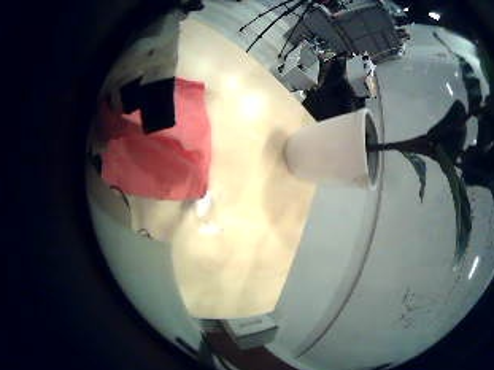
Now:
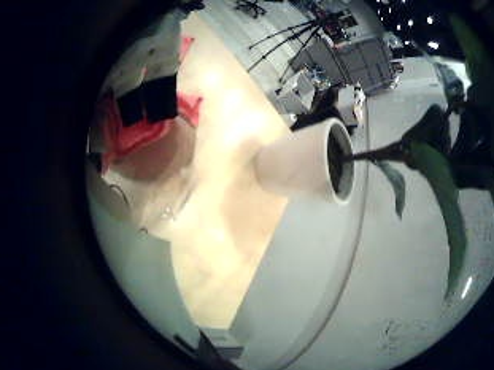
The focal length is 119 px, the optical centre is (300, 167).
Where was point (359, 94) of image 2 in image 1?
[369, 64]
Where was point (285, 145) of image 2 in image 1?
[316, 134]
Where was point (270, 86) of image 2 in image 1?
[271, 64]
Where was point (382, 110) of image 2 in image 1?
[392, 78]
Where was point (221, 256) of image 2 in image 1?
[265, 243]
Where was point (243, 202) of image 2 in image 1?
[279, 191]
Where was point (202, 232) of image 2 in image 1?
[247, 227]
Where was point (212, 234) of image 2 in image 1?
[255, 226]
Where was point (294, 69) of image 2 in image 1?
[293, 42]
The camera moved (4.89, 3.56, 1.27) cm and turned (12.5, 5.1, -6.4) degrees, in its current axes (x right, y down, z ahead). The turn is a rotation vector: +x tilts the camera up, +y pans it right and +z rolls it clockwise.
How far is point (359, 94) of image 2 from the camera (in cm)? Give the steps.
In image 1: (369, 64)
Lens distortion: too large to triangulate
Depth ≈ 83.2 cm
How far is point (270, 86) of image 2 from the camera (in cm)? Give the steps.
In image 1: (271, 64)
Lens distortion: too large to triangulate
Depth ≈ 130.7 cm
